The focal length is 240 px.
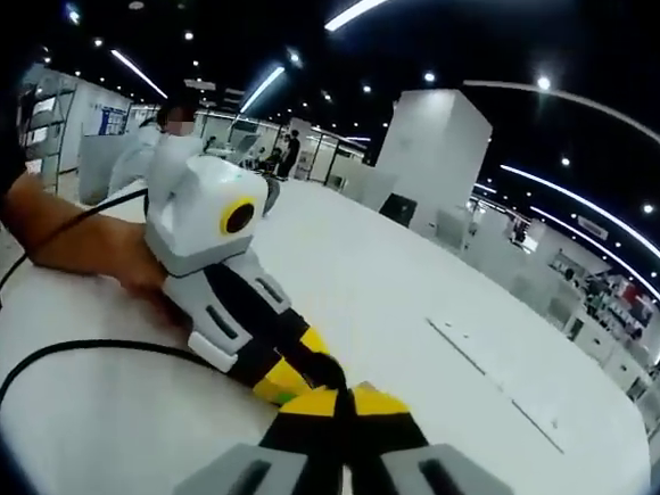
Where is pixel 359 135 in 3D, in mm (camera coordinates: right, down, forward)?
(693, -2824, 5544)

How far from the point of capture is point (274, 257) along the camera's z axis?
370 mm

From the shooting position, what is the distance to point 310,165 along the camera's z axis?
5.776m

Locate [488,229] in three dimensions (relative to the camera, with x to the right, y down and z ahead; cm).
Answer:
(150.8, -21.0, 192.9)

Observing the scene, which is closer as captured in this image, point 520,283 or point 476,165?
point 520,283

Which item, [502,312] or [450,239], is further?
[450,239]

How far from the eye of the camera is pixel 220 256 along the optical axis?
154mm

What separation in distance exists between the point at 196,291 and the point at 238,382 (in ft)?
0.239

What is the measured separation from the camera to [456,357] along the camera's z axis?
24.9 cm

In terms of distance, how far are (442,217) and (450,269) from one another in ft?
6.290

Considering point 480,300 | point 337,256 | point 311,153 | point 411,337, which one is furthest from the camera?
point 311,153

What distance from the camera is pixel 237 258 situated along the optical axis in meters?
0.176

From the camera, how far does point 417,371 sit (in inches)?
8.24

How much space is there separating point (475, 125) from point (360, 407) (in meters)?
3.438

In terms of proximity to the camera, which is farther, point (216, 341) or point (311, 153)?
point (311, 153)

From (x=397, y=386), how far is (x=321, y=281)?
0.190 m

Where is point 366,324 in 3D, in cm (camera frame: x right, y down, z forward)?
(4.3, 9.1, 26.9)

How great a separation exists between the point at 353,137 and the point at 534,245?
17.001 feet

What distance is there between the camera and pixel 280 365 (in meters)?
0.132

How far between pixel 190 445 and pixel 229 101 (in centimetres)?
665.0

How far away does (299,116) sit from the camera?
5556mm

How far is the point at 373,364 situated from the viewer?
0.678 feet

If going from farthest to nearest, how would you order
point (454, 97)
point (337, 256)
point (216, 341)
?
1. point (454, 97)
2. point (337, 256)
3. point (216, 341)
